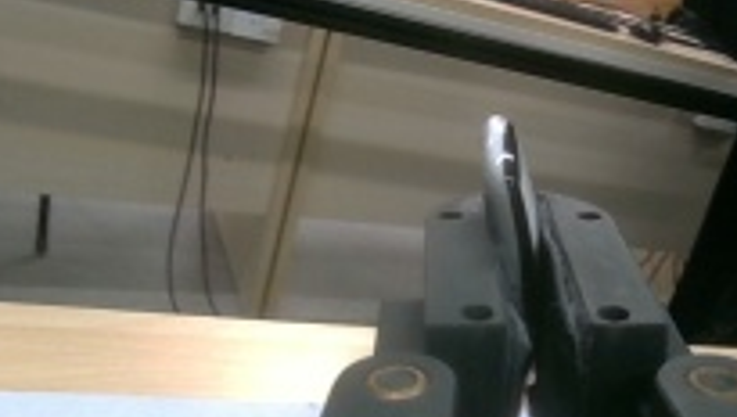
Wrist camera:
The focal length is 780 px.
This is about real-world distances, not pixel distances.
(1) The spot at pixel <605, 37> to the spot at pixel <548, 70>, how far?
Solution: Approx. 494 millimeters
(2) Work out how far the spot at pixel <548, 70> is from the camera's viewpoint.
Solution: Approx. 1132 millimeters
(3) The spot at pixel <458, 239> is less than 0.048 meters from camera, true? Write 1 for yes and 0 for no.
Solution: 0
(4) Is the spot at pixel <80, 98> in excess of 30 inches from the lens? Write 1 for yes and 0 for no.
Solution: 1
